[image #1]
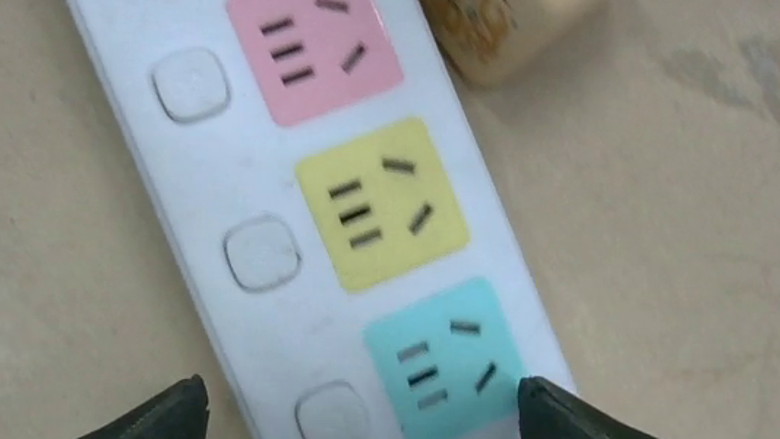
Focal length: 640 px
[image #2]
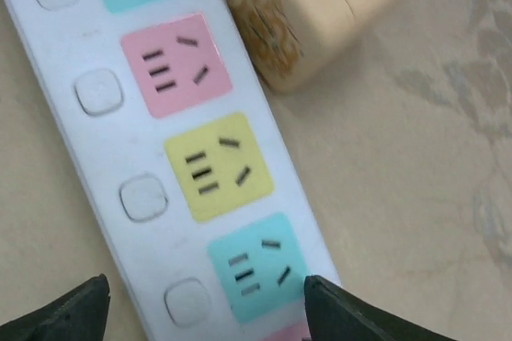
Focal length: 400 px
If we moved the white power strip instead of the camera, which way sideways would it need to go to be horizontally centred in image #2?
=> right
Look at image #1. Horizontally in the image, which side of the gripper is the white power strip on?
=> left
